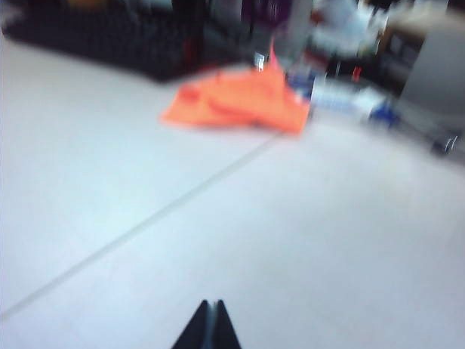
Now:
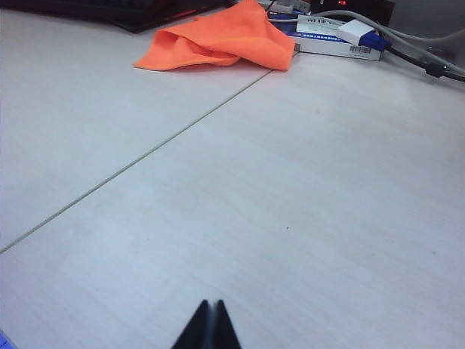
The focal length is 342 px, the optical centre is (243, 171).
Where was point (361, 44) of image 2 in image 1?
[372, 112]
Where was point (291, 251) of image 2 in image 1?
[289, 328]
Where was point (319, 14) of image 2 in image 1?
[335, 78]
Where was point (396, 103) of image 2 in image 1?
[401, 177]
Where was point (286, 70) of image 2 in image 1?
[299, 133]
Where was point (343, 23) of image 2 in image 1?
[357, 89]
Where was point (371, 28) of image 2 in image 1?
[384, 97]
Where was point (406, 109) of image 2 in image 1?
[410, 183]
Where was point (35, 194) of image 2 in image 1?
[59, 247]
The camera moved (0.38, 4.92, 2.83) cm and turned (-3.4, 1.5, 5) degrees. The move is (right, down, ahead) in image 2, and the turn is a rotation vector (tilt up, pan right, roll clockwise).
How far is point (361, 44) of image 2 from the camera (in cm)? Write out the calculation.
In image 1: (372, 112)
Lens distortion: small
Corrected for the turn = (372, 112) rotated by (3.4, -1.5, -5) degrees = (357, 81)
Shift in y = 81 - 44 = 37 px
Pixels from centre = 81 - 171 = -90 px
Depth = (focal length * move down - pixels from centre * move ahead) / shift = (342 * 4.92 - (-90) * 2.83) / 37 = (1682.64 - (-254.7)) / 37 = 1937.34 / 37 = 52.4 cm
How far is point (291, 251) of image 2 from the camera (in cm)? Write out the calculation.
In image 1: (289, 328)
Lens distortion: small
Corrected for the turn = (289, 328) rotated by (3.4, -1.5, -5) degrees = (291, 300)
Shift in y = 300 - 251 = 49 px
Pixels from centre = 300 - 171 = 129 px
Depth = (focal length * move down - pixels from centre * move ahead) / shift = (342 * 4.92 - 129 * 2.83) / 49 = (1682.64 - 365.07) / 49 = 1317.57 / 49 = 26.9 cm
